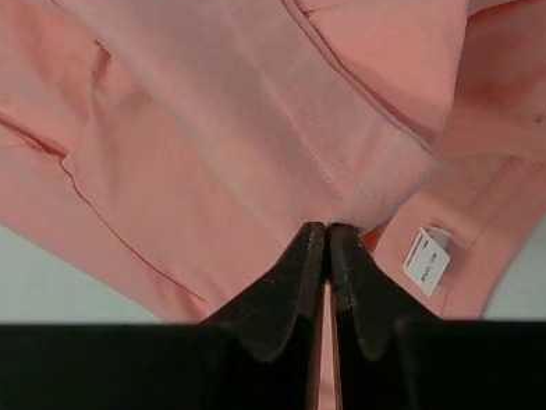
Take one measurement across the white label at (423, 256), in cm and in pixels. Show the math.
Real size ≈ 2.0 cm
Opposite edges: (409, 250), (446, 268)
Apparent size = sqrt((446 - 409)^2 + (268 - 250)^2) = 41 px
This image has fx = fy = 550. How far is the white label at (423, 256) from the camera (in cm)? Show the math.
Distance from the camera = focal length * real size / apparent size = 550 * 2.0 / 41 = 26.8 cm
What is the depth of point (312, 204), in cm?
19.9
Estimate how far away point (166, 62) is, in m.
0.242
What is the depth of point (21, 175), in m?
0.377
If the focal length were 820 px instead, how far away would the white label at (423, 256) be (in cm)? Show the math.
Distance from the camera = focal length * real size / apparent size = 820 * 2.0 / 41 = 40.0 cm
